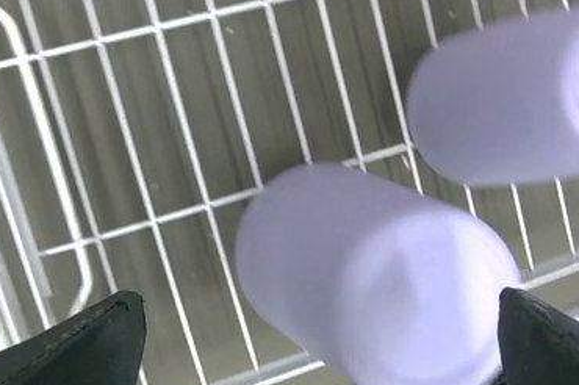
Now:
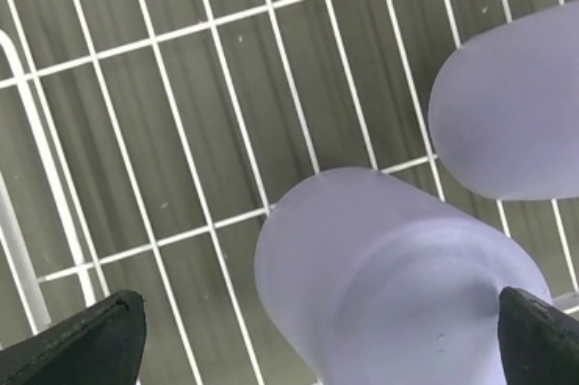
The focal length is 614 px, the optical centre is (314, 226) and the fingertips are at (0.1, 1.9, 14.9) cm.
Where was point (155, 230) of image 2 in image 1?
[154, 207]
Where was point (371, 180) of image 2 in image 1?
[360, 176]
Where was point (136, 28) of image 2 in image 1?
[135, 15]
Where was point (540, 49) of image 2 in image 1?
[515, 52]
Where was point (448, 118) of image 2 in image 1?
[425, 111]
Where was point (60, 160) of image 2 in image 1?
[62, 139]
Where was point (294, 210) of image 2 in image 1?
[286, 197]
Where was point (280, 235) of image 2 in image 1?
[271, 221]
